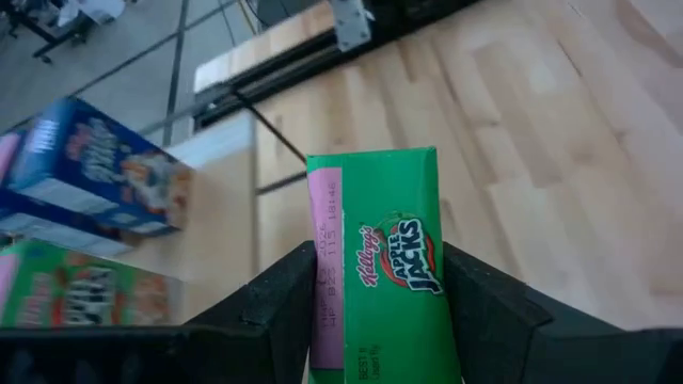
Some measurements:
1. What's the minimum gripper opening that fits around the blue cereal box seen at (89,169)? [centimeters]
Maybe 7.8 centimeters.
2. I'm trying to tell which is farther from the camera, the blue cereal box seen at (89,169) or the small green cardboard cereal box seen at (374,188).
The blue cereal box is more distant.
